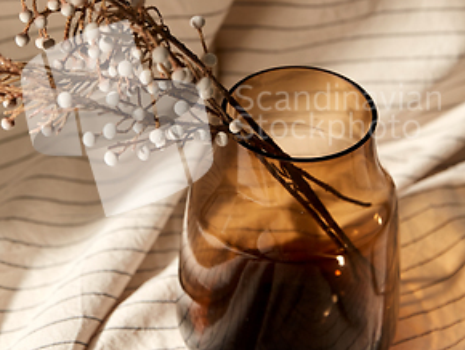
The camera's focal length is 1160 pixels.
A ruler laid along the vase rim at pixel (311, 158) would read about 8.6 cm.
